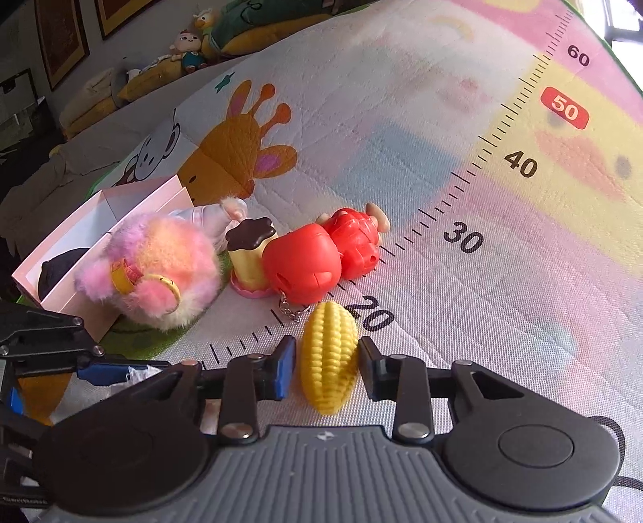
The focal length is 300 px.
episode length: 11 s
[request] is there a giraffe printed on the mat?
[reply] Yes, there's a cartoon giraffe on the mat.
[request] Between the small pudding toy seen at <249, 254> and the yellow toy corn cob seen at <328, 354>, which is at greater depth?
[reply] the small pudding toy
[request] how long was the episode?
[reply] The episode was 11 s long.
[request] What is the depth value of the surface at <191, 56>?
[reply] 36.8 inches
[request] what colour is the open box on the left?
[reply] The box is pink.
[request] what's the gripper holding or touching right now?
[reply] a yellow corn-shaped toy between the jaws
